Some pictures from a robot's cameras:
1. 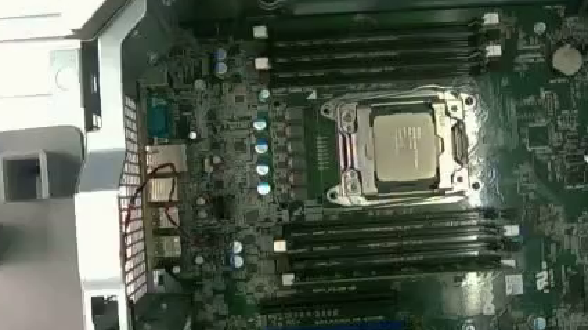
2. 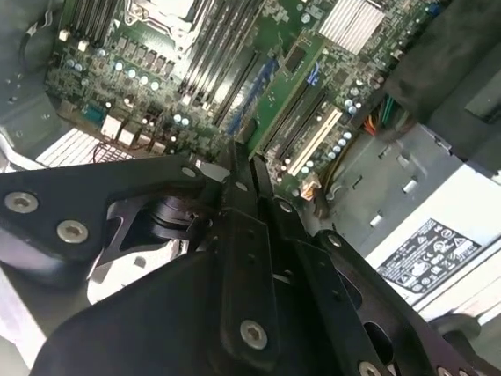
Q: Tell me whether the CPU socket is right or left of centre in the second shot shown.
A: left
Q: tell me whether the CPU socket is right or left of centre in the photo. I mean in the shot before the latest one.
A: right
